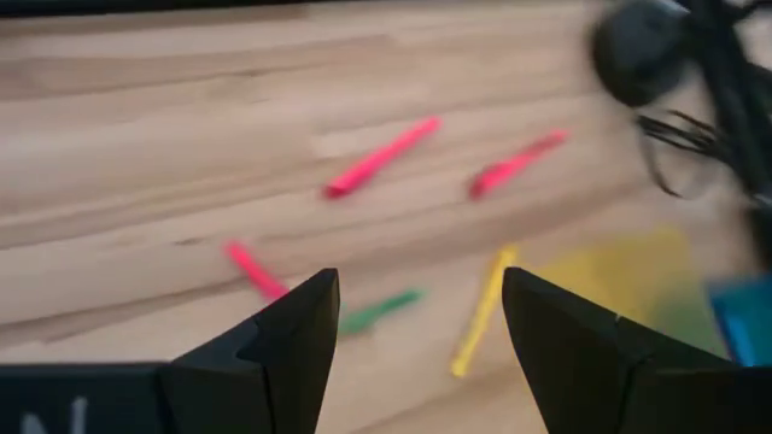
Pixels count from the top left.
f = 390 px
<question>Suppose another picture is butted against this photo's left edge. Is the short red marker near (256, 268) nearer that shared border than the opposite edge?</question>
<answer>yes</answer>
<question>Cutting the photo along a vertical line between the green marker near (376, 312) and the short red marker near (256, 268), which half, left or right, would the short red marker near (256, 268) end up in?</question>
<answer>left</answer>
